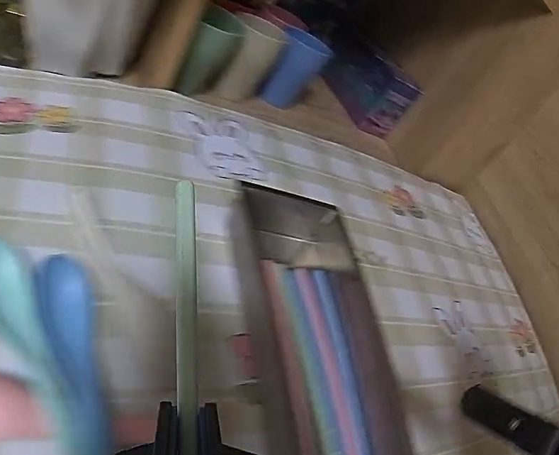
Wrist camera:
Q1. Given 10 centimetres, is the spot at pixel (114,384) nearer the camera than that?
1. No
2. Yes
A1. 1

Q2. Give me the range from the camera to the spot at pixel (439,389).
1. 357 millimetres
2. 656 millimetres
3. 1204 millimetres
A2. 1

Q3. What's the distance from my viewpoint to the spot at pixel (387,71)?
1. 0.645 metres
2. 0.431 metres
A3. 1

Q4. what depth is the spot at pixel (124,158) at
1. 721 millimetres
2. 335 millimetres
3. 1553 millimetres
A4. 2

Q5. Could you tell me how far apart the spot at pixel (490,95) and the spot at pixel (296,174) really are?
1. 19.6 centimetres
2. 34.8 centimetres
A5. 2

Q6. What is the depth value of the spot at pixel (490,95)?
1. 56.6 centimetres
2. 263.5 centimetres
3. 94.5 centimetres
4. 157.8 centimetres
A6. 1

